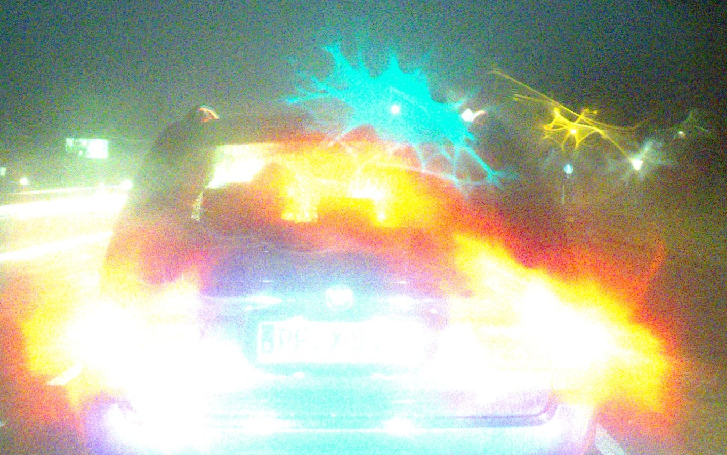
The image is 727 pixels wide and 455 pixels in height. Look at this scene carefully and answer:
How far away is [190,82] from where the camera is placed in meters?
5.97

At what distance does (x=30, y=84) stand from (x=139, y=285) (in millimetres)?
728

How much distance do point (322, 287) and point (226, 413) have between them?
0.50 meters

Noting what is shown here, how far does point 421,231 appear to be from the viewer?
5.86 meters

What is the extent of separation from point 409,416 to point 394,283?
1.39 ft

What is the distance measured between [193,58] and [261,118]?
0.95 ft

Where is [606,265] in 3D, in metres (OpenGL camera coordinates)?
(0.79, -0.12, -5.91)

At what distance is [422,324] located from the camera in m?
5.87

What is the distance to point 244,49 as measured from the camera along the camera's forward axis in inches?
232

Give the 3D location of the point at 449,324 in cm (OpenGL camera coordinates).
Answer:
(28, -31, -587)

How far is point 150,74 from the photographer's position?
585cm

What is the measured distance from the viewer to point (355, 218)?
5.87 meters

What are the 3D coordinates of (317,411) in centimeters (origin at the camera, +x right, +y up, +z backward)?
(-15, -58, -584)

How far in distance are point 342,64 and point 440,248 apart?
0.66 meters

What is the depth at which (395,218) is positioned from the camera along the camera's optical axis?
5.86 meters

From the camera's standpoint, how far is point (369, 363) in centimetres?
581

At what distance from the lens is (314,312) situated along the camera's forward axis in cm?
591

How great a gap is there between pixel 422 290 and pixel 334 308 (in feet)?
0.94
